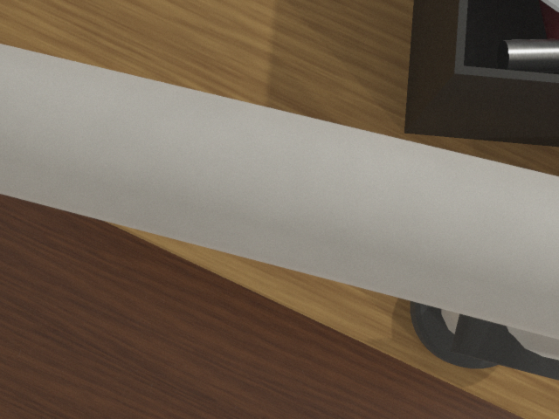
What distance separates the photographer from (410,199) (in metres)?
0.346

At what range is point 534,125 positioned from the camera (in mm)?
782

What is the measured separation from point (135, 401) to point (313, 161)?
4.155 ft

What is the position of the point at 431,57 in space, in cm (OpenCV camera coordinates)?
(12.1, -12.1, 74.3)

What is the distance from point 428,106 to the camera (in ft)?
2.455

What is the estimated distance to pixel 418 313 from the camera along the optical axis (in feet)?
2.661

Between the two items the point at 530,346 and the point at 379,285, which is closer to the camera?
the point at 379,285

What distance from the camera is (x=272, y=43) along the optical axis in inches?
34.16

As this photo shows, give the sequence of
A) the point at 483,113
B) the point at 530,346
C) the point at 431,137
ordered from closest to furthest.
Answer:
the point at 530,346
the point at 483,113
the point at 431,137

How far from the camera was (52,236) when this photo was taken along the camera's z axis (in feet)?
5.164

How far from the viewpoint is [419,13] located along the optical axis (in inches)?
32.67

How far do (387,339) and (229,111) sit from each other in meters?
0.512

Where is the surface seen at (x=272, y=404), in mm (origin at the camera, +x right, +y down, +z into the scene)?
(-11, 323, 1554)

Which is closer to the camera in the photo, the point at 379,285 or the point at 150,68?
the point at 379,285

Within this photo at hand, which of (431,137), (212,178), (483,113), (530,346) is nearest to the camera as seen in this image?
(212,178)

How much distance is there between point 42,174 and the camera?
0.370 m

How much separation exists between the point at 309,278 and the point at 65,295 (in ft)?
2.684

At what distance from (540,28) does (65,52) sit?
0.439 meters

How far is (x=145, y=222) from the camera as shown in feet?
1.224

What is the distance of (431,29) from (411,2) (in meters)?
0.125

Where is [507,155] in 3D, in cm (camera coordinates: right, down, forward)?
(20.9, -4.9, 86.2)

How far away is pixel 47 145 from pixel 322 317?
50.9cm
